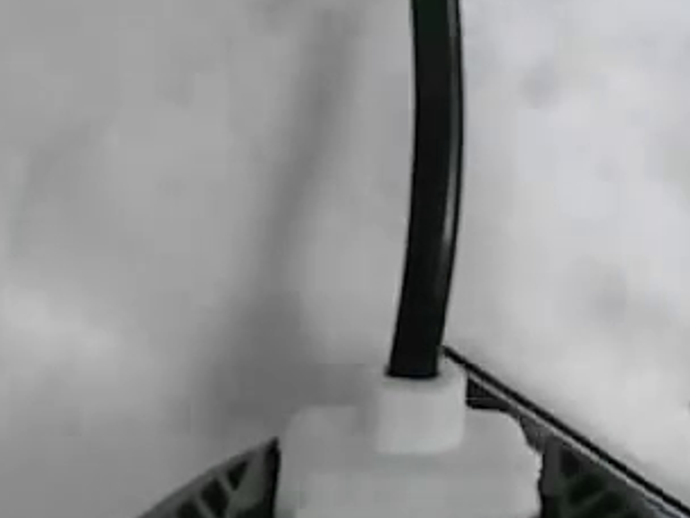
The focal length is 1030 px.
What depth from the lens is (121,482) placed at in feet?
0.521

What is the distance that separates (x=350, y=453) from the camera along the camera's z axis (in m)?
0.111

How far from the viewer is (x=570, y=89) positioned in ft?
0.435

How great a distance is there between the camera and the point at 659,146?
0.136 meters

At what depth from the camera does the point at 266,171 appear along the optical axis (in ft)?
0.444

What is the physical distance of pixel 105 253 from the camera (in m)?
0.142

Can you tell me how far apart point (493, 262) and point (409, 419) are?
41mm

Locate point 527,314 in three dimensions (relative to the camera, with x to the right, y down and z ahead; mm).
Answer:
(26, 8, 147)

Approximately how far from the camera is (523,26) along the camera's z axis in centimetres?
12.9

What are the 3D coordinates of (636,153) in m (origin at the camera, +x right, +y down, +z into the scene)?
(0.039, -0.014, 0.136)

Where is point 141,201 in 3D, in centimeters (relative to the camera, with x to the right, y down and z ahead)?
(-2.7, -0.8, 13.8)

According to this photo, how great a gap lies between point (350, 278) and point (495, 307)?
0.022 metres

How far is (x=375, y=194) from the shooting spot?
136 mm

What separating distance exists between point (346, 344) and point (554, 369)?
31 millimetres

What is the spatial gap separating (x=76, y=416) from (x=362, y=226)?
0.053 metres

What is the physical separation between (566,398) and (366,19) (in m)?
0.064

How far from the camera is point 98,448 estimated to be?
15.6cm
